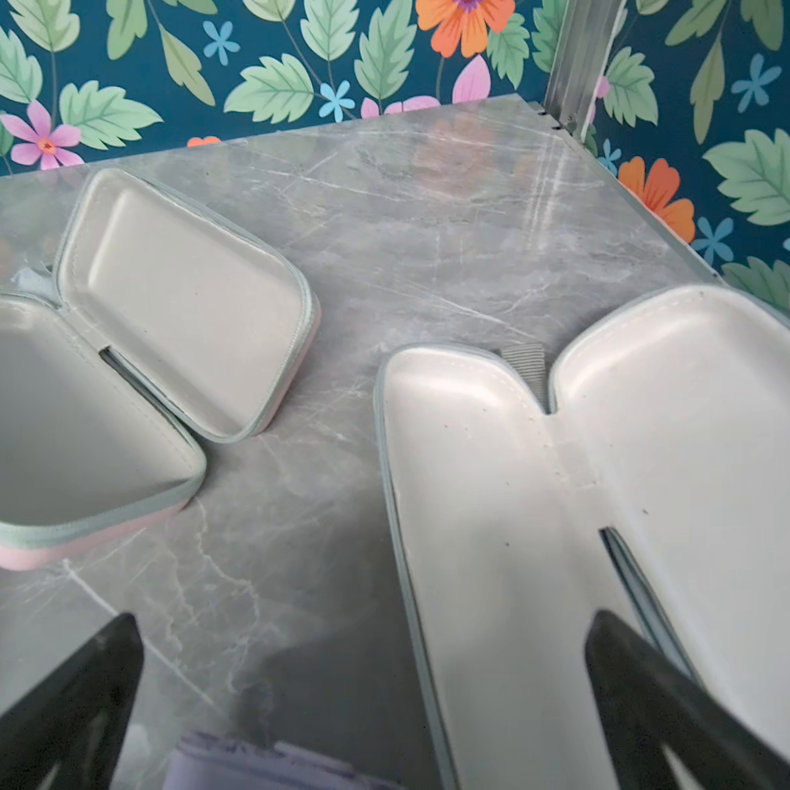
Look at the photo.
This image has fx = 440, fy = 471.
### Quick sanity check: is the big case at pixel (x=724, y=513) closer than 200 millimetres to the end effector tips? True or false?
true

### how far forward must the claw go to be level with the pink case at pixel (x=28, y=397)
About 10.4 centimetres.

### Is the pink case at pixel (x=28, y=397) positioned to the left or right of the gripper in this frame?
Left, judging by the image.

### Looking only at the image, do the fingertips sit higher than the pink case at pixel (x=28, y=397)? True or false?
False.

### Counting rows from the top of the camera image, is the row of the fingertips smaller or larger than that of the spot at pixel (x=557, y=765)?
The row number is smaller for the fingertips.

